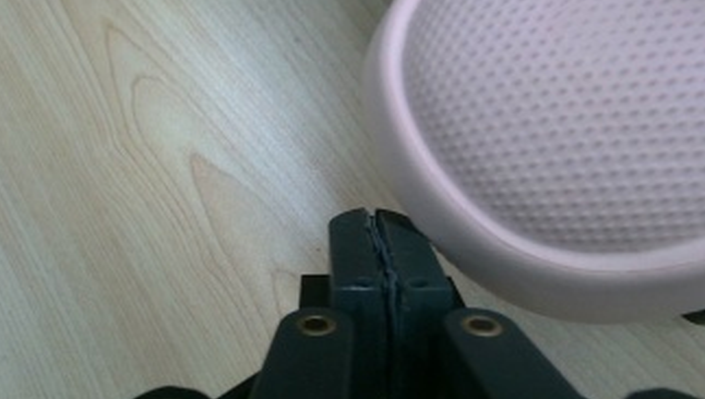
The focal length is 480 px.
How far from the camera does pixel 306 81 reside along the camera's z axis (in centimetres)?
20.2

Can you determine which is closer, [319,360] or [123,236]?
[319,360]

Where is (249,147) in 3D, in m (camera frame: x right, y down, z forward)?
(-0.041, -0.021, 0.190)

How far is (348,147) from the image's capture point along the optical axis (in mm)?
195

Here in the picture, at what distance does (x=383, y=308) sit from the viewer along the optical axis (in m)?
0.081

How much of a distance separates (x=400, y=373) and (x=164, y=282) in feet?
0.389

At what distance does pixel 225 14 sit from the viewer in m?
0.208

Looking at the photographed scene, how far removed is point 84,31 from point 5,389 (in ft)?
0.468

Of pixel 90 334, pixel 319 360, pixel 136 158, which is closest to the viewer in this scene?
pixel 319 360

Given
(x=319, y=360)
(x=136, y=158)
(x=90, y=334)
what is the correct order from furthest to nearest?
1. (x=136, y=158)
2. (x=90, y=334)
3. (x=319, y=360)

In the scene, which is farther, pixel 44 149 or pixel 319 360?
pixel 44 149

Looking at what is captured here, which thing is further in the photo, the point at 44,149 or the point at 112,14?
the point at 112,14

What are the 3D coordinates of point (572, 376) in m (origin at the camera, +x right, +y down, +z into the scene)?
(0.082, 0.066, 0.178)

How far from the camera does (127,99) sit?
190 millimetres

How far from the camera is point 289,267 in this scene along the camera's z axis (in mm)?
177

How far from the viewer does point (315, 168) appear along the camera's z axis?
0.190 meters

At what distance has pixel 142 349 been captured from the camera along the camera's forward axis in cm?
16.2

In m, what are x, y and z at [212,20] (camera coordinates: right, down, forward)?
(-0.061, -0.078, 0.206)

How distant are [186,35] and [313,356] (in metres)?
0.178

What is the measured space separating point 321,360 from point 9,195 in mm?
168

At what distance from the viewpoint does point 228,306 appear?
170 millimetres

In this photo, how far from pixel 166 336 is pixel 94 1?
0.147 meters

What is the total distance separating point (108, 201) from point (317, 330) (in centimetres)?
13.8
